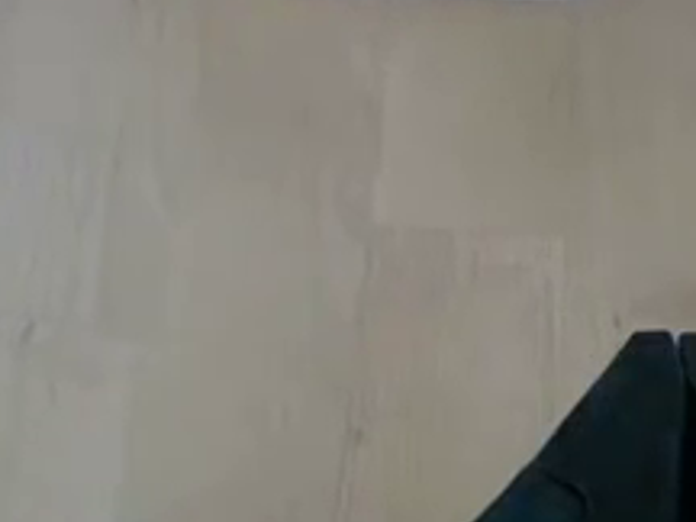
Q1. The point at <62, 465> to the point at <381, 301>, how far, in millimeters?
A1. 76 millimeters

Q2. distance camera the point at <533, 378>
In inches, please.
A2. 9.3 inches

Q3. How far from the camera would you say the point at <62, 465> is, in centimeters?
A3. 23.9 centimeters

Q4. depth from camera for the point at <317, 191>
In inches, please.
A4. 10.0 inches

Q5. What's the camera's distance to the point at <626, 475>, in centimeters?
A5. 7.2 centimeters

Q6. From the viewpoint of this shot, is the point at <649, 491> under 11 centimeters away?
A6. yes

